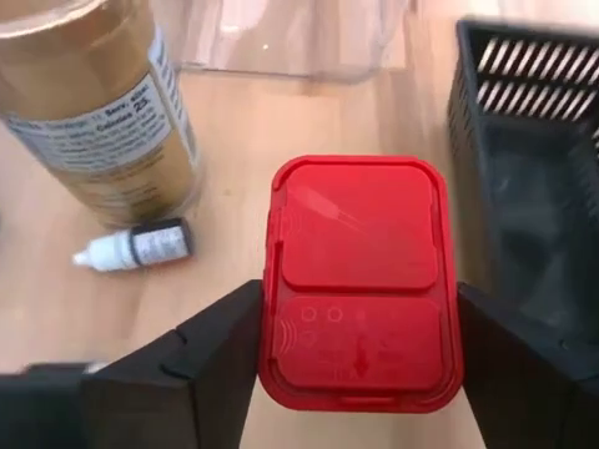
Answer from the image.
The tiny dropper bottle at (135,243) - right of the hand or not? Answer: no
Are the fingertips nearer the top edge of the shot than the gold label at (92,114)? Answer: No.
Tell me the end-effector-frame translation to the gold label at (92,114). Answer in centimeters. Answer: The gripper should go 7.8 centimeters left, 4.5 centimeters up and 2.5 centimeters forward.
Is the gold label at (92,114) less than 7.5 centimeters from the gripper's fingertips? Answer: no
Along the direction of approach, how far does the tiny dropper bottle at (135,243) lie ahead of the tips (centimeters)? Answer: I'd say 6.2 centimeters.
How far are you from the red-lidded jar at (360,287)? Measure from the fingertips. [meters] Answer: Something like 0.014 meters.
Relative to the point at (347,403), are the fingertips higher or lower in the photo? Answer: The fingertips are higher in the photo.
